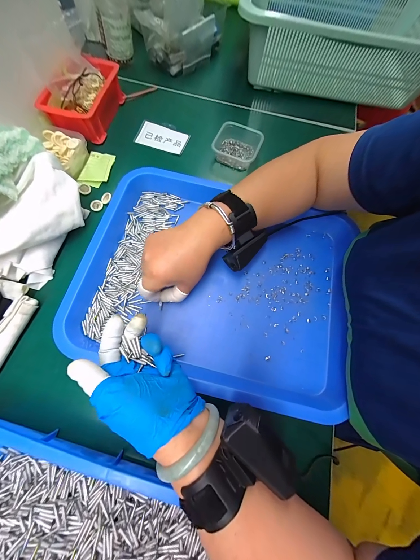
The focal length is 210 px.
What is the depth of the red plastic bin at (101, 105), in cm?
38.4
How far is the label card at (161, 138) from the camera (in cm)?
40.3
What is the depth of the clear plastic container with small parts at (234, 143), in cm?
38.8
